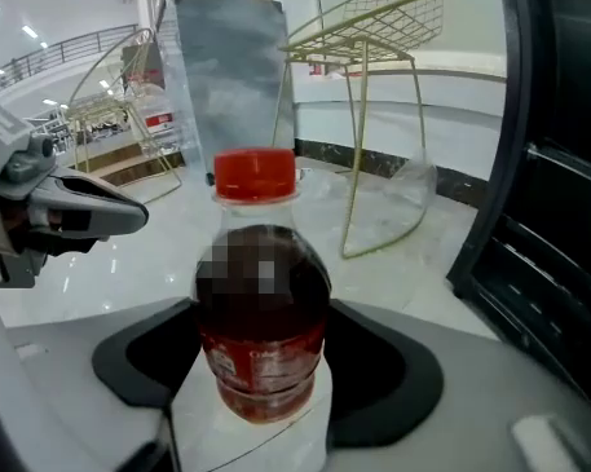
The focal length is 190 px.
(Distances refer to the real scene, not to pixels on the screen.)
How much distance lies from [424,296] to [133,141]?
1768 millimetres

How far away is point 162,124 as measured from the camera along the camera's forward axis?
865 millimetres

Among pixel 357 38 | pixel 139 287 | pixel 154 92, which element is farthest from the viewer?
pixel 154 92

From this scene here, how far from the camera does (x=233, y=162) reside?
0.240ft

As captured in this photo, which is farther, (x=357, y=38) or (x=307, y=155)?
(x=307, y=155)

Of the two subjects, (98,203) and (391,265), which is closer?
(98,203)

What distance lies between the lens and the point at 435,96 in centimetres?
46.4

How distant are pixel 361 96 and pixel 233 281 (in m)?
0.374

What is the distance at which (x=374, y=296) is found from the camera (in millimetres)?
353

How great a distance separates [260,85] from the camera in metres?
0.692

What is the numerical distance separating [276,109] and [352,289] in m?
0.842

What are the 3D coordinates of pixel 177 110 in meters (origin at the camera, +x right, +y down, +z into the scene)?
(-0.569, -0.607, 0.721)

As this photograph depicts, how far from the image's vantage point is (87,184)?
0.123m

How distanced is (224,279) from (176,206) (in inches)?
27.78

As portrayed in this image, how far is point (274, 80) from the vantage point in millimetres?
722

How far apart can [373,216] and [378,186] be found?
210 mm

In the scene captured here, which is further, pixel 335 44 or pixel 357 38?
pixel 335 44

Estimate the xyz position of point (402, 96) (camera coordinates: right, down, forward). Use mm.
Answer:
(388, -455, 535)

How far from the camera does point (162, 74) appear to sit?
73.8 centimetres

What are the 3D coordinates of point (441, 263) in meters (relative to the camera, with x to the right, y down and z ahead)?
(0.326, 0.069, 0.400)

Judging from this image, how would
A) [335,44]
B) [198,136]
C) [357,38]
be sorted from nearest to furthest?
1. [357,38]
2. [335,44]
3. [198,136]

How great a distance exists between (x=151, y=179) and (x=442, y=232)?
1321mm

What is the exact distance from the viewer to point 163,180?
87.0 centimetres
